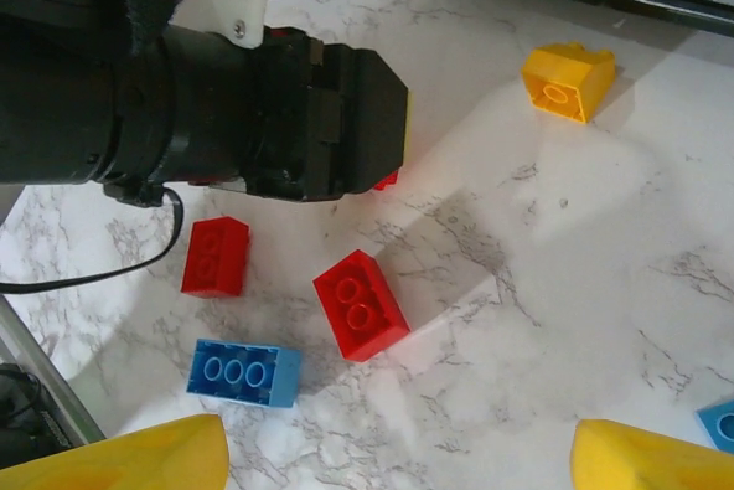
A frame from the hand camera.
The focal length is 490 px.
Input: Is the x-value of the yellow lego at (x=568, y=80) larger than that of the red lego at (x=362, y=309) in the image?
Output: yes
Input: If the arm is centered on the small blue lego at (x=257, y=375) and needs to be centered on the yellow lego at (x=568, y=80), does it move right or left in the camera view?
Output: right
